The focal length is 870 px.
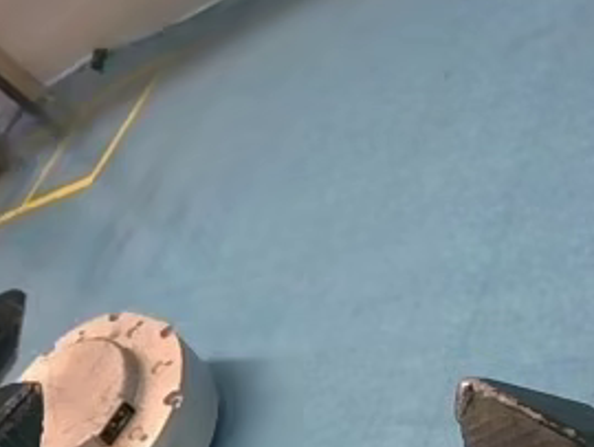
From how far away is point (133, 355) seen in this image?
0.319m

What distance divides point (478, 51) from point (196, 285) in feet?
0.541

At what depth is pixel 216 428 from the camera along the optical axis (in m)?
0.323

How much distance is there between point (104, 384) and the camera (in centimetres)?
30.5

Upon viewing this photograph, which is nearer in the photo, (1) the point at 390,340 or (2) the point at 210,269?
(1) the point at 390,340

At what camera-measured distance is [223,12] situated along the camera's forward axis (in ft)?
2.295

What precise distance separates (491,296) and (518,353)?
0.091 ft

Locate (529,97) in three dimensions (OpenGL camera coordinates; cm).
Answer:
(8.2, 4.4, -33.5)

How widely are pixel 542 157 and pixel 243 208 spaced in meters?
0.183

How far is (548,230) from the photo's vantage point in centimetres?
27.6

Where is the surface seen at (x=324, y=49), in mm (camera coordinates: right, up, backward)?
(13, 98, -515)

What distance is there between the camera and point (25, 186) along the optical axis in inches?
31.88

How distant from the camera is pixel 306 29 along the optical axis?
0.549 m

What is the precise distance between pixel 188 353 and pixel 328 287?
0.209 ft

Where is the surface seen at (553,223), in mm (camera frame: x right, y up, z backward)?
(76, -1, -278)

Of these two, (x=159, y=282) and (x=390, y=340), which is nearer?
(x=390, y=340)

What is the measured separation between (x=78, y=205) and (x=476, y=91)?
1.209 feet

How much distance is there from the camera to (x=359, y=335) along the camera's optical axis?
0.305 m

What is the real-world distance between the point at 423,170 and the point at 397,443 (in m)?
0.128

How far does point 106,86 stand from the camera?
816mm

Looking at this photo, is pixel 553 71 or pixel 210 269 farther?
pixel 210 269
